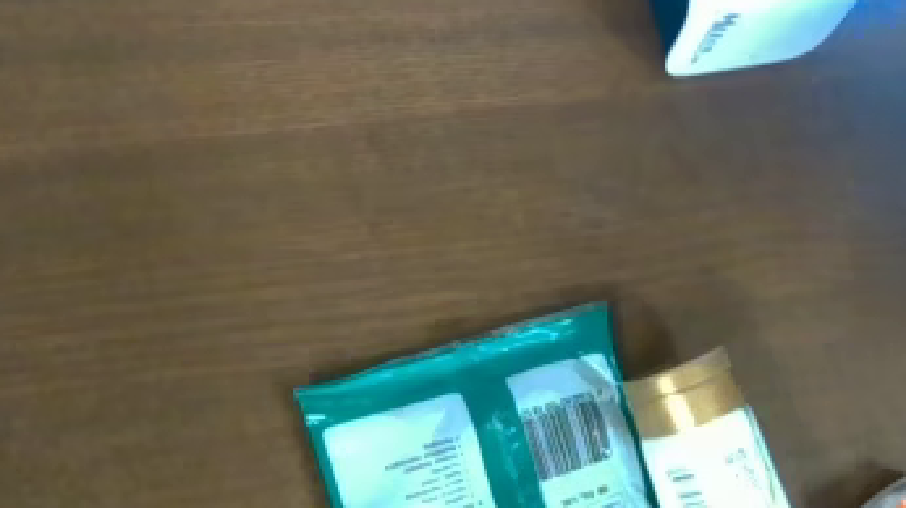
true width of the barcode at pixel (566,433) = 3.5 cm
